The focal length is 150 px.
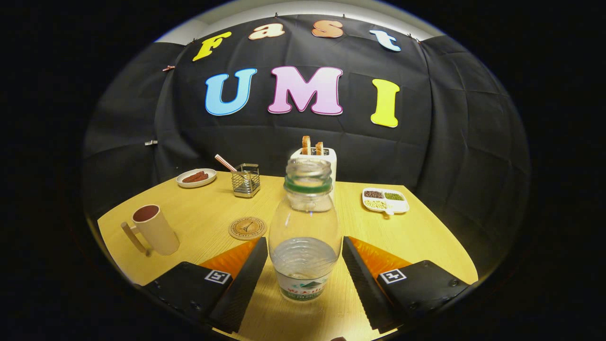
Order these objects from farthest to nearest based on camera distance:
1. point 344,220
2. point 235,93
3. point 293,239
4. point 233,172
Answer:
point 235,93 → point 233,172 → point 344,220 → point 293,239

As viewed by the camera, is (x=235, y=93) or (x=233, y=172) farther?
(x=235, y=93)

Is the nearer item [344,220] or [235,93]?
[344,220]

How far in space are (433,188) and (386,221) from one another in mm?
603

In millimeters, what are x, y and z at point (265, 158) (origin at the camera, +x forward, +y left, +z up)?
(731, 200, 103)

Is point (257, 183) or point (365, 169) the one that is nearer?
point (257, 183)

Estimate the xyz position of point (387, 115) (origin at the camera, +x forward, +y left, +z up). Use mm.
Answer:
(630, -394, 346)

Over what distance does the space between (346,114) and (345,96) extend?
0.107 m

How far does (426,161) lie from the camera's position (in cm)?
69.4

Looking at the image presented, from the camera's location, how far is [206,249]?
22.2 cm

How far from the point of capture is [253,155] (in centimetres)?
73.0

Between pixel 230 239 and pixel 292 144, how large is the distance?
54.7cm

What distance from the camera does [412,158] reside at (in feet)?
2.260

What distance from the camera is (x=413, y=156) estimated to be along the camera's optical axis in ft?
2.243

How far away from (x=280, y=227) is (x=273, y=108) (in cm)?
68.8

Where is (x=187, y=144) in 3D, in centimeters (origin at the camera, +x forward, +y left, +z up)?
(76.2, 76.8, 23.9)

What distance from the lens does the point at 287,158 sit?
72.5 centimetres

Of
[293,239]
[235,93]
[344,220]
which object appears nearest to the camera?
[293,239]

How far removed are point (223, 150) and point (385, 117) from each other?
84.8 cm

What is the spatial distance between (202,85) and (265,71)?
0.420m

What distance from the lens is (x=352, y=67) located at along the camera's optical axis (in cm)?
56.0

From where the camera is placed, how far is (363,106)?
0.626 meters

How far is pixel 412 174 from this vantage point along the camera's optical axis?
2.352 ft
